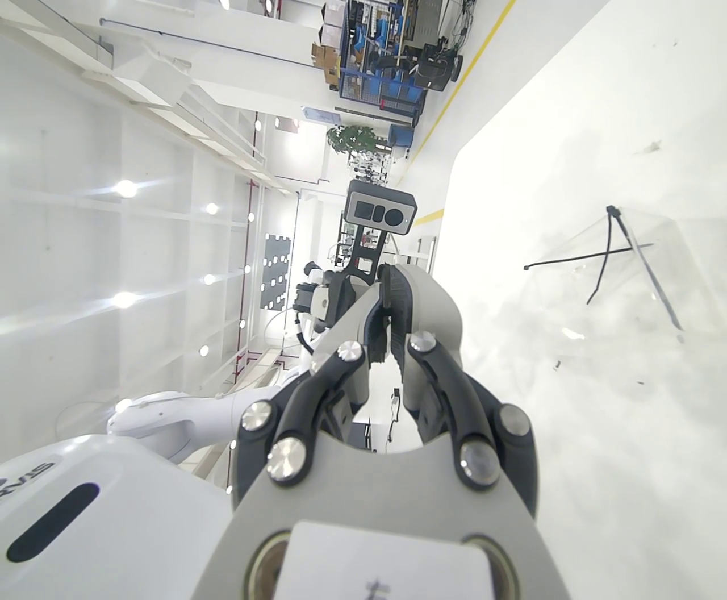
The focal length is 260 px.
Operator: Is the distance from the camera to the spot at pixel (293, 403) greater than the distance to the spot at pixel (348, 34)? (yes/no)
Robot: no
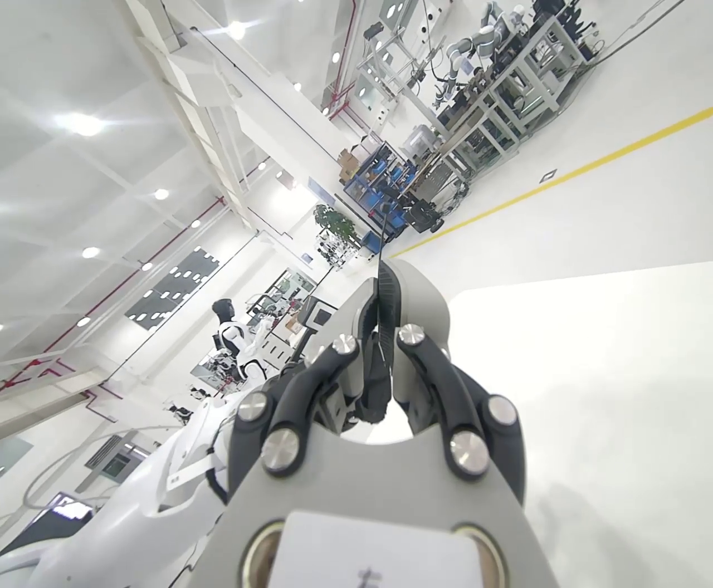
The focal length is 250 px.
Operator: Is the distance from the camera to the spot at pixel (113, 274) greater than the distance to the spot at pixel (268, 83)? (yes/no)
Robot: yes
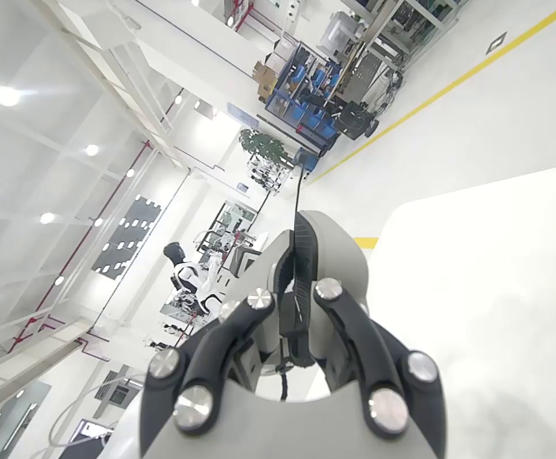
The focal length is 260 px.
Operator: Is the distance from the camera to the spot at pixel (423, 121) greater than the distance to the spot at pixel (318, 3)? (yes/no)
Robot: no
